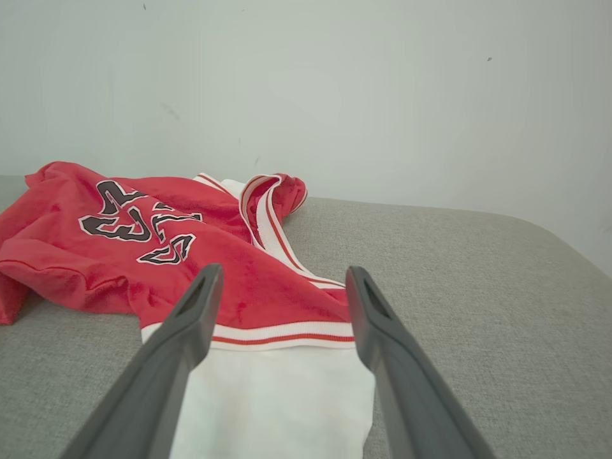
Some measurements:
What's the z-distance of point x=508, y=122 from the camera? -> ~21.4 in
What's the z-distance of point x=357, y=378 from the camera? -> ~7.1 in
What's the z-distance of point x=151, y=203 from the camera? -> ~10.7 in
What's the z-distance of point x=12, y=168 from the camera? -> ~24.6 in
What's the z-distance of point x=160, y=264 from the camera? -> ~9.8 in
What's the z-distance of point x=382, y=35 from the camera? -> ~19.2 in
